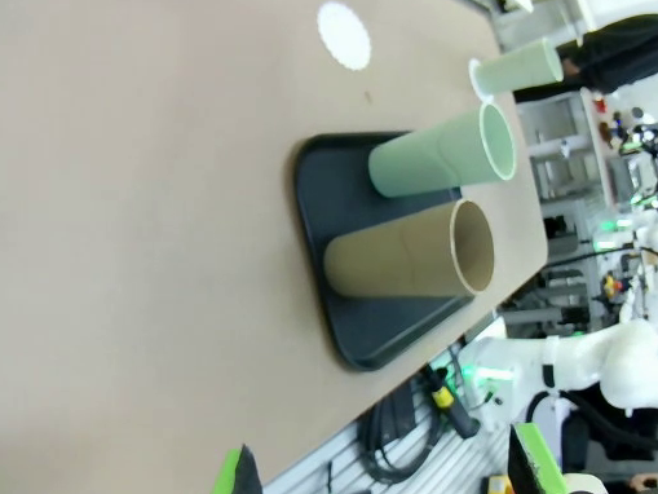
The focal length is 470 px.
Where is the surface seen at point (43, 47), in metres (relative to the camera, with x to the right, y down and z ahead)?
(-0.225, -0.158, 0.298)

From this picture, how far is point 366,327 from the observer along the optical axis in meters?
0.523

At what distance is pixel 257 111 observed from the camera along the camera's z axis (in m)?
0.454

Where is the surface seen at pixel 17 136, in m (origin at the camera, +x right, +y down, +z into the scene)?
(-0.226, -0.082, 0.283)

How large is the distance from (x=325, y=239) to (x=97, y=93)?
27.0 centimetres

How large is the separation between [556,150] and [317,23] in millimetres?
1898

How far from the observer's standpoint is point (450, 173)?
0.480 m

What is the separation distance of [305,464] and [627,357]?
0.589 m

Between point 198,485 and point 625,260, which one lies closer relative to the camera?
point 198,485

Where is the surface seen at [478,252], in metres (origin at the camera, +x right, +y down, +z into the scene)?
(0.143, 0.005, 0.434)

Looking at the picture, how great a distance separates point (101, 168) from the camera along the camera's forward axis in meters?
0.331

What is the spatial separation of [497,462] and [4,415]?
106.5cm

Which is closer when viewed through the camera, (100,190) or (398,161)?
(100,190)

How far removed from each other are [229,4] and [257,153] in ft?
0.545

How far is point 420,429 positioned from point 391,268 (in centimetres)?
51.6

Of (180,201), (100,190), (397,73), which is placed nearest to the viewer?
(100,190)

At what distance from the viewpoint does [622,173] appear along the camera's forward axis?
2.022m

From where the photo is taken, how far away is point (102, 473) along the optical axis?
29.2 cm

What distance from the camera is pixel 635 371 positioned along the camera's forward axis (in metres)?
0.691

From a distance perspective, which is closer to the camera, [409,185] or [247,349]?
[247,349]

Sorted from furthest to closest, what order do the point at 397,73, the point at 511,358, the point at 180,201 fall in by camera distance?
1. the point at 511,358
2. the point at 397,73
3. the point at 180,201

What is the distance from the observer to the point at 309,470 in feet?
2.033

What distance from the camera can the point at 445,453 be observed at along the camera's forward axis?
0.862m
